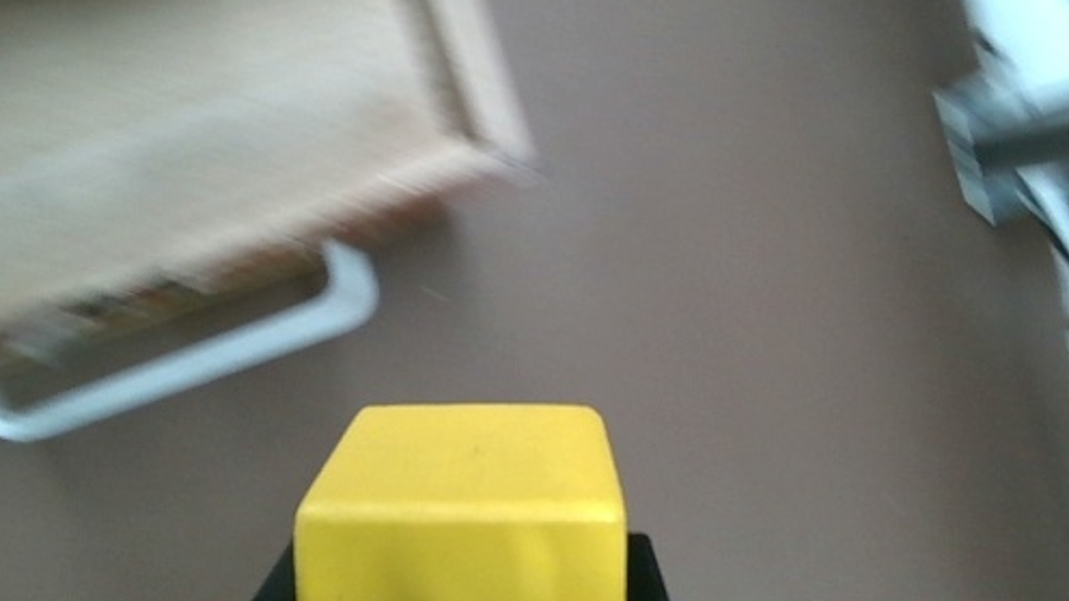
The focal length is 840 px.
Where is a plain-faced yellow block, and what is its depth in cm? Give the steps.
Position in the image: (457, 535)
Opposite edges: (298, 596), (623, 596)
Apparent span = 623 - 298 = 325 px
Real span ≈ 5.0 cm
Distance = focal length · real span / apparent span = 840 · 5.0 / 325 = 12.9 cm
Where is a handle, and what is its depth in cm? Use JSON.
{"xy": [348, 302], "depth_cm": 37.2}
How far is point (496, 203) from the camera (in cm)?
51.2
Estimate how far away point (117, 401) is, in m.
0.350
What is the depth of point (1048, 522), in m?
0.582
